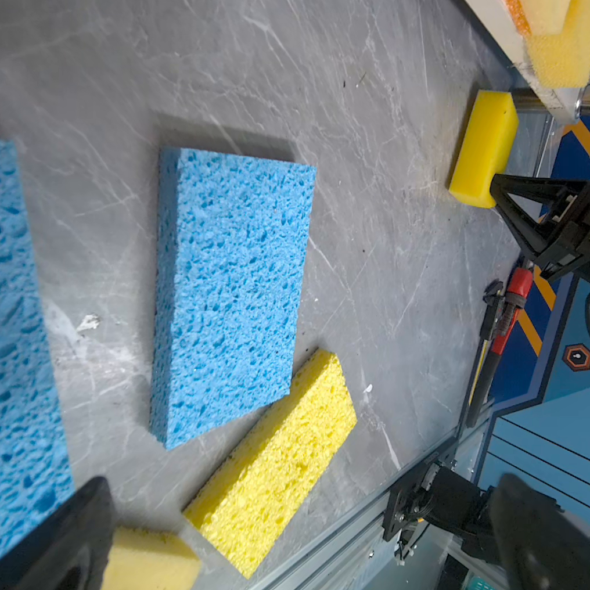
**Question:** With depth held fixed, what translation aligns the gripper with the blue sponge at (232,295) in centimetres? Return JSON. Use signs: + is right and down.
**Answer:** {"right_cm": -3.0, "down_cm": -0.2}

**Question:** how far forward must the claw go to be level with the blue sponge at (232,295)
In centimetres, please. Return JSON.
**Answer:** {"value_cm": 9.2}

